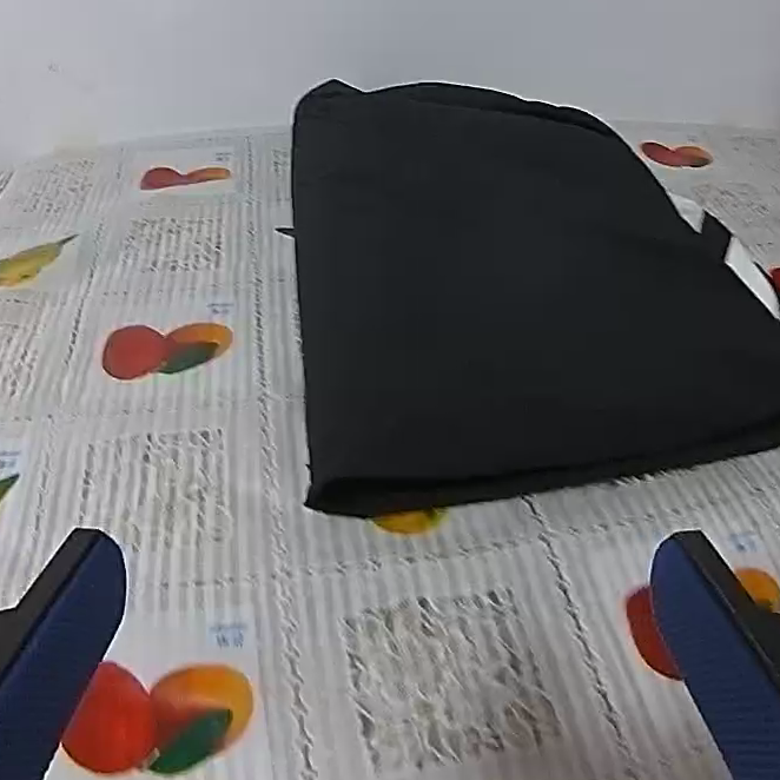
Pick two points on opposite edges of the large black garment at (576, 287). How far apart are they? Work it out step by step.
Actual size ≈ 26.4 cm
Edges: (300, 301), (740, 279)
Apparent size = √((740 - 300)² + (301 - 279)²) = 441 px
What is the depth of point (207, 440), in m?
0.38
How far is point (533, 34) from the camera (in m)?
0.68
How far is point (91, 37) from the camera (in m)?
0.61
